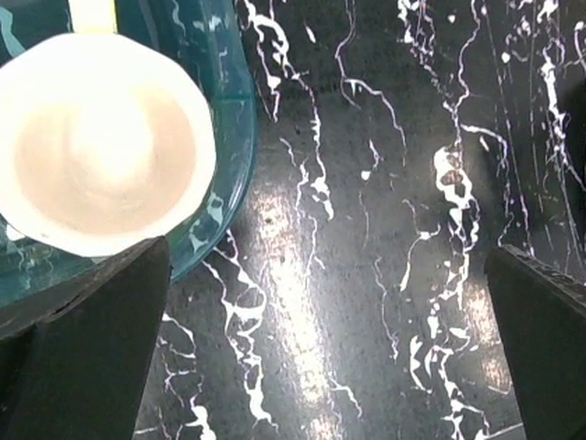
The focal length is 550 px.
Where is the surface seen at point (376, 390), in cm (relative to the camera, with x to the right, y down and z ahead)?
(5.4, 10.9, 35.5)

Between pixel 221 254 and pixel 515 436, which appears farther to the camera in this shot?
pixel 515 436

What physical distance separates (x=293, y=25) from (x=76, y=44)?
0.550 ft

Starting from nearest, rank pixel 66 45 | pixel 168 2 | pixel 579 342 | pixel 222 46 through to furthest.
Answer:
pixel 579 342 → pixel 66 45 → pixel 222 46 → pixel 168 2

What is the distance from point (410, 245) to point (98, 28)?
0.752ft

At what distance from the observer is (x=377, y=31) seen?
13.68 inches

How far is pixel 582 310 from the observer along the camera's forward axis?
93mm

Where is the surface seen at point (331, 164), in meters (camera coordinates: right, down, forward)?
(0.025, -0.036, 0.343)

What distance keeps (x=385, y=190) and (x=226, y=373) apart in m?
0.150

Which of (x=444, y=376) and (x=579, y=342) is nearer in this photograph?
(x=579, y=342)

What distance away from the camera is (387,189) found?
35.2 centimetres

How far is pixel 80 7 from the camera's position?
0.212 meters

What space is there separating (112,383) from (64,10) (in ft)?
0.846

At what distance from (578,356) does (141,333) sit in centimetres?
9.4

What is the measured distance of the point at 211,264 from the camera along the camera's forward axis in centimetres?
32.9

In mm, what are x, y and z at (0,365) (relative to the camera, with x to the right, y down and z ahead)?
(-40, 20, 79)

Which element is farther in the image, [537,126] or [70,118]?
[537,126]

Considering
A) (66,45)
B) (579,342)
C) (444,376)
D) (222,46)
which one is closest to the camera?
(579,342)

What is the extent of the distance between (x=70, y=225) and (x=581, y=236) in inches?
13.61

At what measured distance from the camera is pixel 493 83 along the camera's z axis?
1.204ft

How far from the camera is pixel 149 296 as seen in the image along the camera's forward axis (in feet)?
0.452

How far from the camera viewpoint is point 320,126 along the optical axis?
34.1 cm

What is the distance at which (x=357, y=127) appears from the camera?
34.7cm
